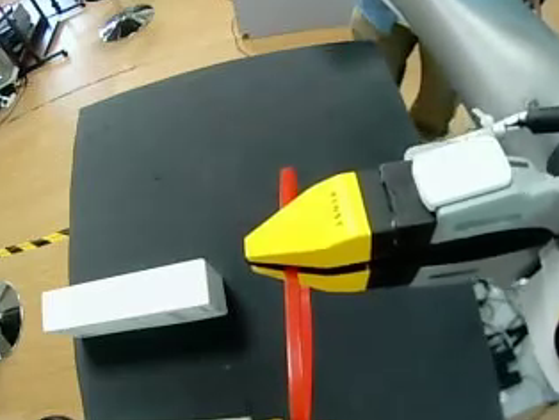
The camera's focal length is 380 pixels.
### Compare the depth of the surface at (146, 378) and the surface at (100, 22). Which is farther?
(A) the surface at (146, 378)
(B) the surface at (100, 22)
B

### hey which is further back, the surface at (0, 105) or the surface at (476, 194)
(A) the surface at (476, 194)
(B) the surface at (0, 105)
B

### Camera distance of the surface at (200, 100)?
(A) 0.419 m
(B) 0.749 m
B

